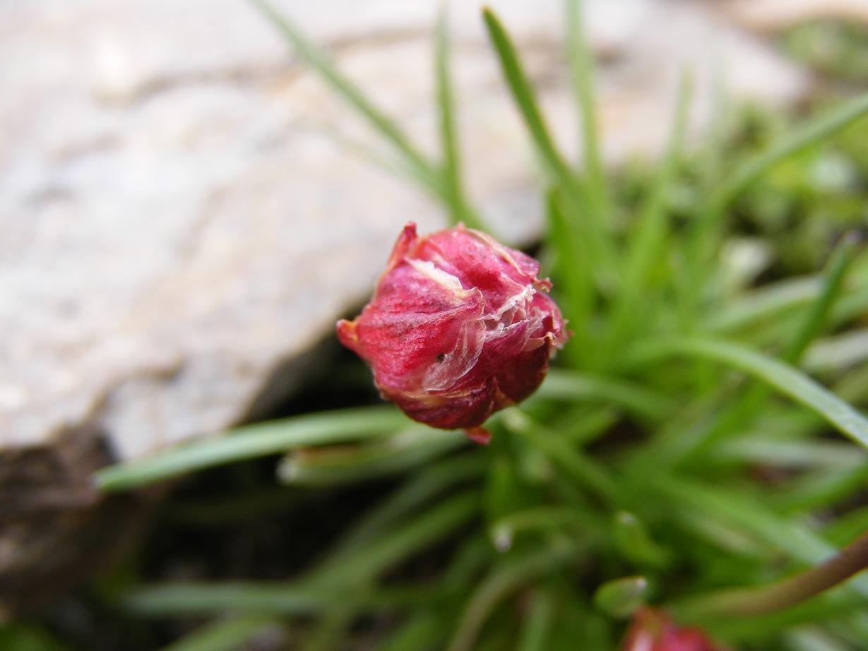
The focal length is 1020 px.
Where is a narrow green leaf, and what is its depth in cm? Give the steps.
Pixel: (253, 445)
Edge pixels: (94, 479), (401, 414)
Apparent size = sqrt((401 - 94)**2 + (479 - 414)**2) = 314 px
True size ~ 2.5 cm
Distance from the camera = focal length * true size / apparent size = 1020 * 2.5 / 314 = 8.1 cm
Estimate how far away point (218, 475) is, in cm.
11.1
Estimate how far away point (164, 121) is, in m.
0.108
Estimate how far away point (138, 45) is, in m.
0.114
